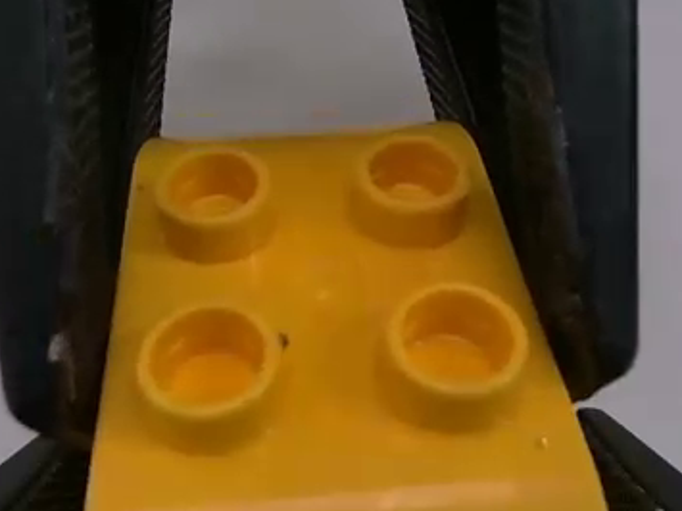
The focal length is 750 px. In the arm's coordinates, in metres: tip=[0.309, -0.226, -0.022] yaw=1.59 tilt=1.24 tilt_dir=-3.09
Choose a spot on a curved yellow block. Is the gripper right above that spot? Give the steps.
Curved yellow block: pixel (310, 296)
Where the gripper would land: (329, 458)
Offset right in the picture ~ 0.002 m
Offset up in the picture ~ -0.008 m, after correcting for the viewing angle (in raw pixels, the point is above the landing spot)
Picture right, in the arm's axes = (cos(yaw), sin(yaw)) = (cos(1.59), sin(1.59)) = (-0.019, 1.000)
Picture up, in the arm's axes = (-sin(yaw), cos(yaw)) = (-1.000, -0.019)
Move = offset right * picture right + offset up * picture up = 0.002 * (-0.019, 1.000) + (-0.008) * (-1.000, -0.019) = (0.008, 0.002) m
Goal = tip + move = (0.309, -0.226) + (0.008, 0.002) = (0.317, -0.224) m
Distance to move = sqrt(0.008**2 + 0.002**2) = 0.008 m
Lined up (within 0.02 m)? 0.008 < 0.02, so yes
